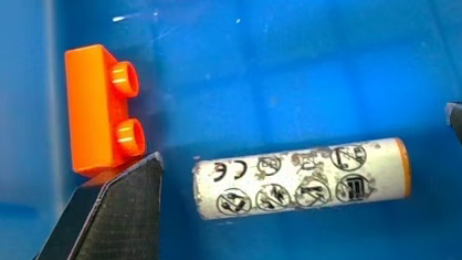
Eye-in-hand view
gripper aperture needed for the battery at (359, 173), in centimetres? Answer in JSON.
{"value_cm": 1.3}
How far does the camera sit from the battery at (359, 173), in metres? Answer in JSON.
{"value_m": 0.094}
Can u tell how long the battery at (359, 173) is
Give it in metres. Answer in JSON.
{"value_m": 0.047}
